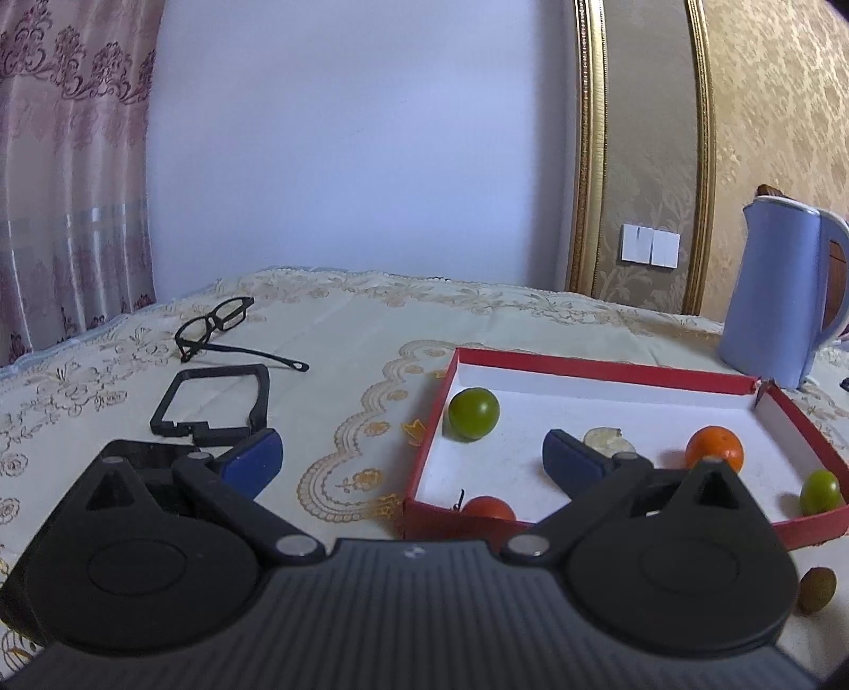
1. Is the green tomato at column 473, row 411 narrow enough for the jaws at an opening of 5.9 cm? Answer yes or no.
yes
2. depth check: moving the green tomato at column 473, row 411 to the red tomato at column 482, row 506, does it go closer to the camera or farther from it?
closer
